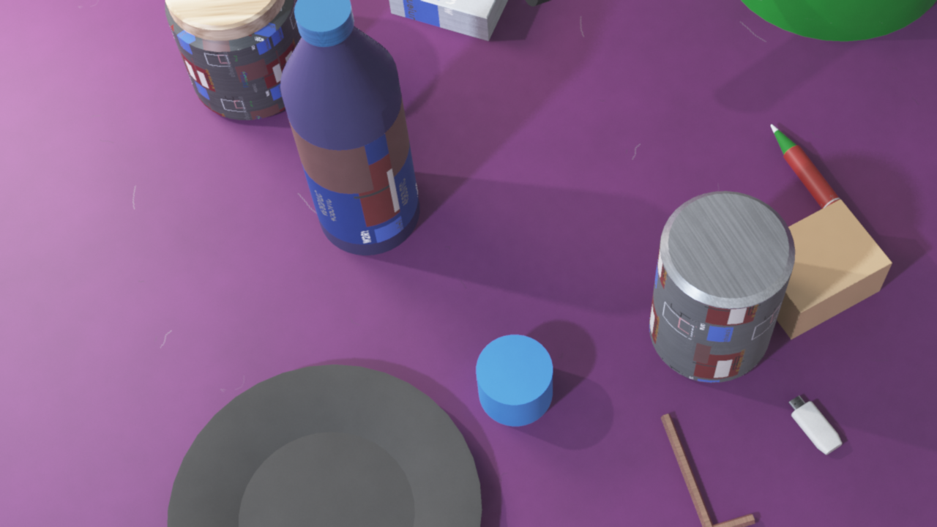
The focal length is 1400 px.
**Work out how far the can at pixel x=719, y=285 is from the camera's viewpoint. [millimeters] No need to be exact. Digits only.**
759

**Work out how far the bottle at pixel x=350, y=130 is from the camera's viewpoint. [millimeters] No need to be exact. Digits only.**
779

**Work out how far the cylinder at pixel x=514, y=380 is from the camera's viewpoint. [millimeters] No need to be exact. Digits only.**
822

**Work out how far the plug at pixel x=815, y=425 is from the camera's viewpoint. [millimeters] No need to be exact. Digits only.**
828

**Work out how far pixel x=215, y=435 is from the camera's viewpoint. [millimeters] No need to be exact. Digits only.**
838

